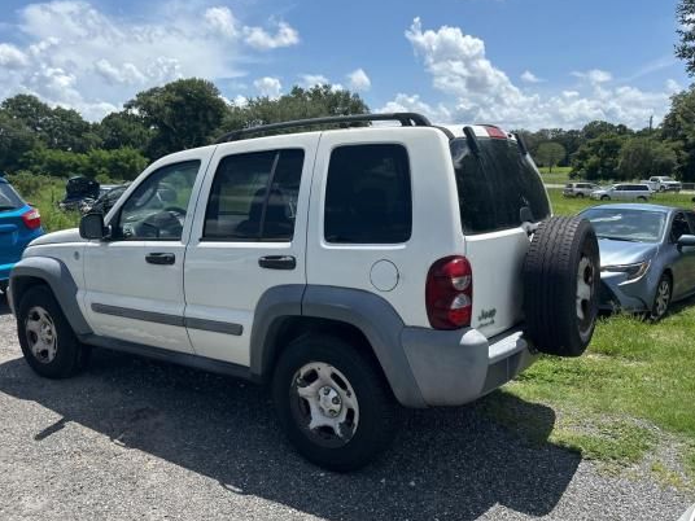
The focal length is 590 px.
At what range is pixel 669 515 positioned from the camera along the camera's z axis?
3037 mm

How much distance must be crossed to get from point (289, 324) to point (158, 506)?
1.22m

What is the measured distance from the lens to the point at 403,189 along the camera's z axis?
318cm

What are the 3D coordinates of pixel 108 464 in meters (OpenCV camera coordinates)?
(-1.47, 1.25, 3.65)

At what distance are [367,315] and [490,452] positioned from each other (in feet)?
4.34

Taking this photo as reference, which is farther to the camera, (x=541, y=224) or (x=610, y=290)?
(x=610, y=290)

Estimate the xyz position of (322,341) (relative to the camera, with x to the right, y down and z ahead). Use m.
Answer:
(-0.14, 0.46, 3.39)

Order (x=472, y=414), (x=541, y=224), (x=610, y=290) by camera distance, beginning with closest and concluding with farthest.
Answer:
(x=541, y=224), (x=472, y=414), (x=610, y=290)

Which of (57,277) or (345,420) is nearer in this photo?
(345,420)

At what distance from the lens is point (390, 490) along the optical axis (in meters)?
3.29

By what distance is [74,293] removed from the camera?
15.7 ft

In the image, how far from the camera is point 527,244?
140 inches

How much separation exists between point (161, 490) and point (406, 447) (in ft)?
4.87

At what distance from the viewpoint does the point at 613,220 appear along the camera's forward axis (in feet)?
26.7

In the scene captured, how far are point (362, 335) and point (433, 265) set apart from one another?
668 mm

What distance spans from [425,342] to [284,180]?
1368 millimetres

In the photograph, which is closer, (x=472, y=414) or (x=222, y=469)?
(x=222, y=469)

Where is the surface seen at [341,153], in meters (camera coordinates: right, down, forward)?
(-0.03, -0.62, 3.43)

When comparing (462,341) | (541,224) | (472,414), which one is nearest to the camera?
(462,341)

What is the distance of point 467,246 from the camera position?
304 centimetres

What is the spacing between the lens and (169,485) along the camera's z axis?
134 inches

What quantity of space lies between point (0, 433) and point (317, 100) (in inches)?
2998

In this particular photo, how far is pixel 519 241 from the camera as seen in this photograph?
3.49 meters
